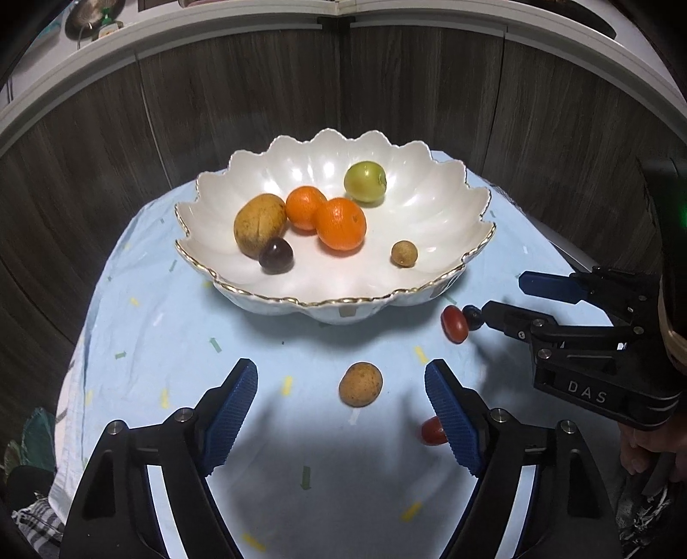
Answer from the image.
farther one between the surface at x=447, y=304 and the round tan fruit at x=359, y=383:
surface at x=447, y=304
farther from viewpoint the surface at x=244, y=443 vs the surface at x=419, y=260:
surface at x=419, y=260
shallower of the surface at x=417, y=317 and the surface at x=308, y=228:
surface at x=417, y=317
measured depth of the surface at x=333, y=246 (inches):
8.8
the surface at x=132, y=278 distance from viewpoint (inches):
8.9
